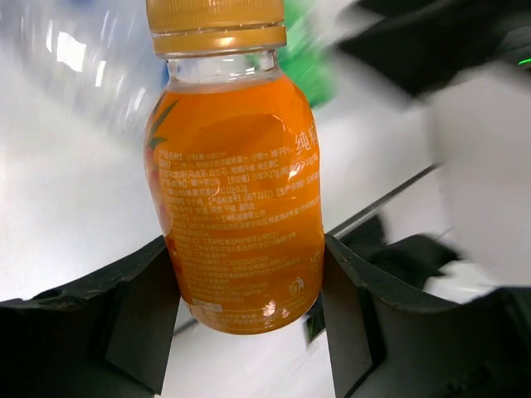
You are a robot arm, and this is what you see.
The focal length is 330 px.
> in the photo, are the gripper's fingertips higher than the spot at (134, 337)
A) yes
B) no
A)
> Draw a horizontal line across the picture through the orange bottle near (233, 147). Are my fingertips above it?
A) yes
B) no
B)
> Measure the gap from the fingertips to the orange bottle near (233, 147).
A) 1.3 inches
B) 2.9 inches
B)
